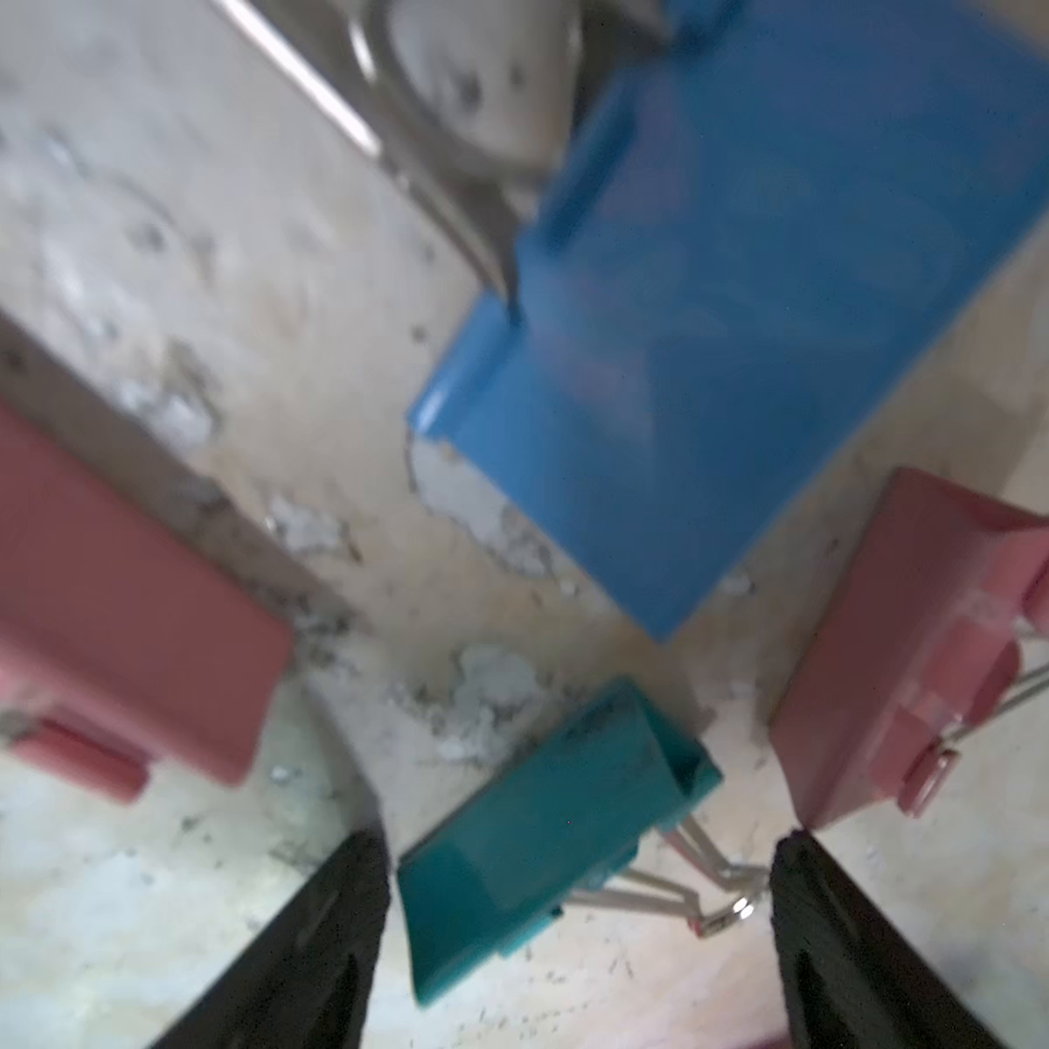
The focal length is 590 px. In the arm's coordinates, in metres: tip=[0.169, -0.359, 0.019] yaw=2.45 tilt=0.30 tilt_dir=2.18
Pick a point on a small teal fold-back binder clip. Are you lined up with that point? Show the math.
Small teal fold-back binder clip: at (546, 818)
Going straight down, the gripper lands at: (575, 808)
Error right in the picture ~ -0.006 m
Error up in the picture ~ 0.015 m
Picture right, in the arm's axes = (cos(yaw), sin(yaw)) = (cos(2.45), sin(2.45)) = (-0.770, 0.638)
Picture up, in the arm's axes = (-sin(yaw), cos(yaw)) = (-0.638, -0.770)
Move = error right * picture right + error up * picture up = -0.006 * (-0.770, 0.638) + 0.015 * (-0.638, -0.770) = (-0.005, -0.015) m
New position = tip + move = (0.169, -0.359) + (-0.005, -0.015) = (0.164, -0.374) m
Length of the move = sqrt((-0.005)**2 + (-0.015)**2) = 0.016 m
Lined up (within 0.02 m)? 0.016 < 0.02, so yes
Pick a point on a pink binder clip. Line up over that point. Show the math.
Pink binder clip: at (920, 636)
Going straight down, the gripper lands at: (575, 808)
Error right in the picture ~ 0.045 m
Error up in the picture ~ 0.040 m
Picture right, in the arm's axes = (cos(yaw), sin(yaw)) = (cos(2.45), sin(2.45)) = (-0.770, 0.638)
Picture up, in the arm's axes = (-sin(yaw), cos(yaw)) = (-0.638, -0.770)
Move = error right * picture right + error up * picture up = 0.045 * (-0.770, 0.638) + 0.040 * (-0.638, -0.770) = (-0.060, -0.002) m
New position = tip + move = (0.169, -0.359) + (-0.060, -0.002) = (0.109, -0.361) m
Length of the move = sqrt((-0.060)**2 + (-0.002)**2) = 0.060 m
Lined up already (within 0.02 m)? 0.060 >= 0.02, so no
